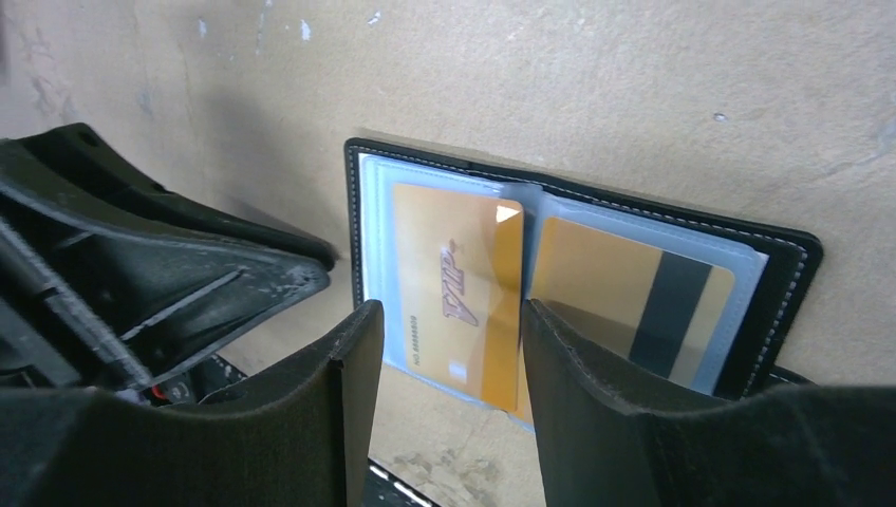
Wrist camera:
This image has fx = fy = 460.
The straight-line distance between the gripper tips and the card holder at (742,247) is 8.5cm.
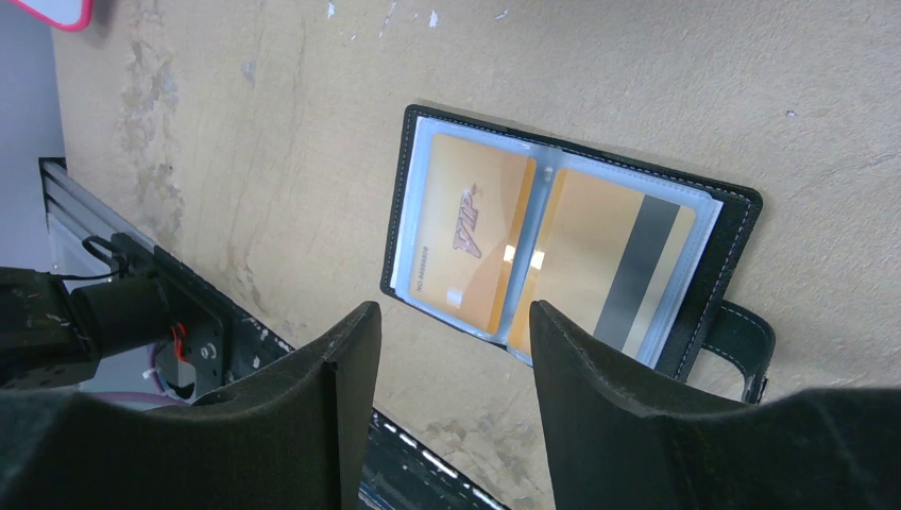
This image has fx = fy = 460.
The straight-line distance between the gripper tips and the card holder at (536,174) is 7.6cm.
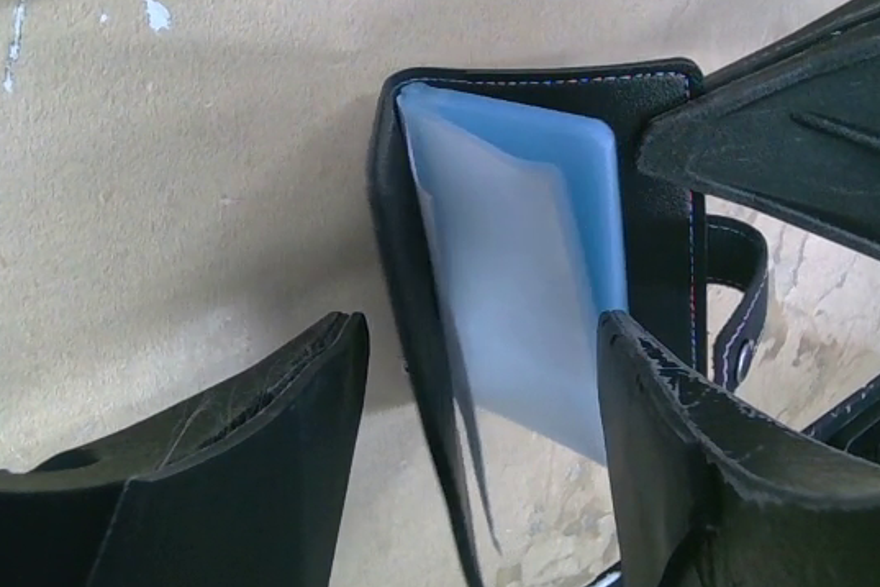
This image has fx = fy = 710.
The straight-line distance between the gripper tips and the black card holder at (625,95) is 6.3cm.
